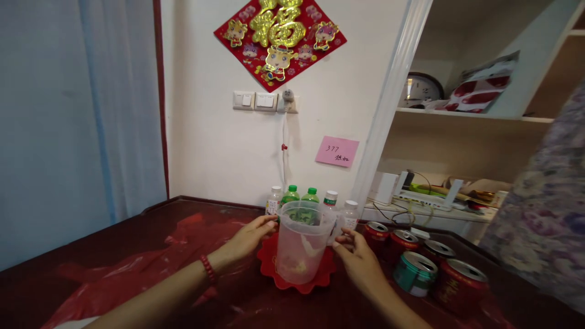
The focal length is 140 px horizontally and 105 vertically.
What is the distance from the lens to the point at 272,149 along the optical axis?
59.5cm

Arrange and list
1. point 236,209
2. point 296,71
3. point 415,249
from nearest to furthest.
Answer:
point 415,249
point 296,71
point 236,209

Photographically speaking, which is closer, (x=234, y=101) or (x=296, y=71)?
(x=296, y=71)

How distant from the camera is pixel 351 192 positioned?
0.597 metres

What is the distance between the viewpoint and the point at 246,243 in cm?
25.5

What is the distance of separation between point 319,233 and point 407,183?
2.964ft

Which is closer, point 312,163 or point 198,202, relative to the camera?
point 312,163

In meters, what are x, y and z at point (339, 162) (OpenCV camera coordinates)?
(0.207, -0.009, 0.579)

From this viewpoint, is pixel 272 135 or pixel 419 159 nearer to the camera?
pixel 272 135

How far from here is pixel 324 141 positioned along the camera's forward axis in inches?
22.36

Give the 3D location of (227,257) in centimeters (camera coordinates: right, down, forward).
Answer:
(-9.7, 19.9, 23.3)

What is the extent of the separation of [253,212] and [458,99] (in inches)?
45.56

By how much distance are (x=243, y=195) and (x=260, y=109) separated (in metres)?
0.493

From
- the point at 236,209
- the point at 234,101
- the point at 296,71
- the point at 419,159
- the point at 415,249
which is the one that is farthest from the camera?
the point at 419,159

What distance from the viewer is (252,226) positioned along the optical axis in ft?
0.980

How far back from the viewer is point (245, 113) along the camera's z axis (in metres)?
0.572

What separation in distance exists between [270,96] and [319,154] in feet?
1.134

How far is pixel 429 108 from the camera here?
0.513 m

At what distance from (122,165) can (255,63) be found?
0.648 metres

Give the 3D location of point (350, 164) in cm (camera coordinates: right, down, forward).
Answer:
(25.2, -0.1, 57.9)

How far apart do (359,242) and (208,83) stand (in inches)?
31.94

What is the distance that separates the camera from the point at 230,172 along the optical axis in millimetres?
646

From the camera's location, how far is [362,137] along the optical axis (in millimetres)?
556
